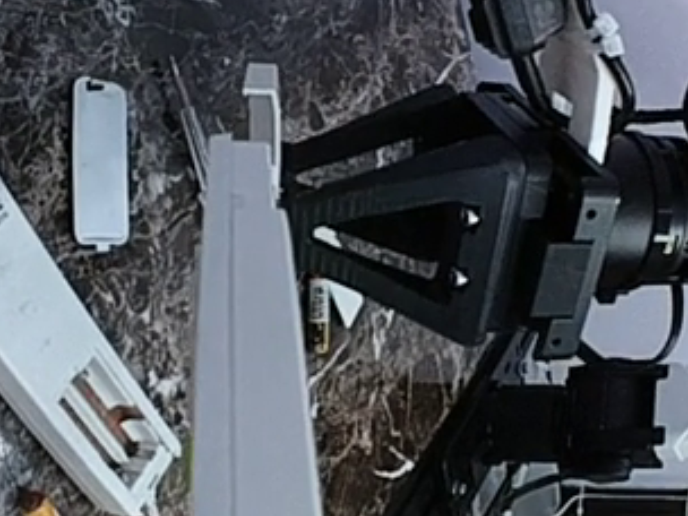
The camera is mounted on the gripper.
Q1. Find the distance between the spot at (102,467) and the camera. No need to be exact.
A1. about 24 centimetres

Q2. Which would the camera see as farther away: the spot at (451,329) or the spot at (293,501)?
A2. the spot at (451,329)

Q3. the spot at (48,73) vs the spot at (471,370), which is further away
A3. the spot at (471,370)

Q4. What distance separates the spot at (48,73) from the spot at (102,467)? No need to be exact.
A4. about 14 centimetres

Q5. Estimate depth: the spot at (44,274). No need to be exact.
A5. about 22 centimetres

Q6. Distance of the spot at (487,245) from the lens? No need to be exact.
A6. about 23 centimetres

